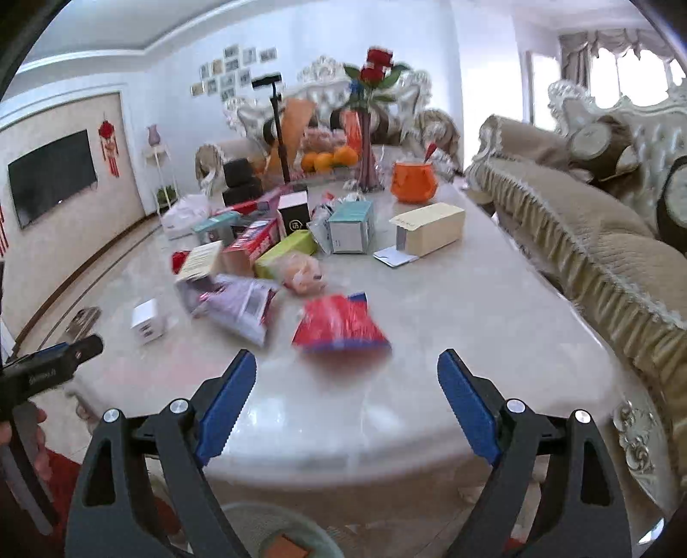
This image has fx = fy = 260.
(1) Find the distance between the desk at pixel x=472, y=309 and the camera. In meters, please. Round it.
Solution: ~0.23 m
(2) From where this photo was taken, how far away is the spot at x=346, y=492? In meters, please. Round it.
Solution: ~0.13 m
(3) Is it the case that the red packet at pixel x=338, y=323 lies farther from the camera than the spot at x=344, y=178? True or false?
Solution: false
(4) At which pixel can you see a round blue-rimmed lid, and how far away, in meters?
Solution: This photo doesn't show any round blue-rimmed lid.
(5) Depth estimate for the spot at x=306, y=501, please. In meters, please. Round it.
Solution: ~0.12 m
